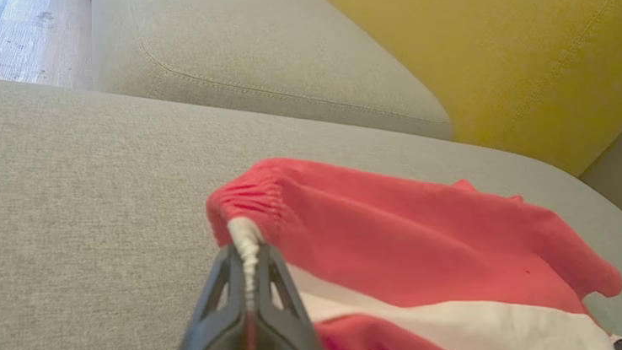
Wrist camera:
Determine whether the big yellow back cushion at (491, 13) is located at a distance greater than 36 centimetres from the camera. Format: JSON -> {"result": true}
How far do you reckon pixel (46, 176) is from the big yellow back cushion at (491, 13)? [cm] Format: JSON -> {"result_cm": 79.9}
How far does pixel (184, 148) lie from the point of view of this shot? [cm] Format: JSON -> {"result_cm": 28.6}
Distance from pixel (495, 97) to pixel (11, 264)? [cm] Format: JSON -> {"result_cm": 77.7}
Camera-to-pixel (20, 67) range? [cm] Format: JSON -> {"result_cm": 99.3}
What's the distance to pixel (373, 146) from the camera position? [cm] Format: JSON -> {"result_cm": 42.1}
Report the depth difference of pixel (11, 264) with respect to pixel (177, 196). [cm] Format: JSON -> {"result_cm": -7.8}
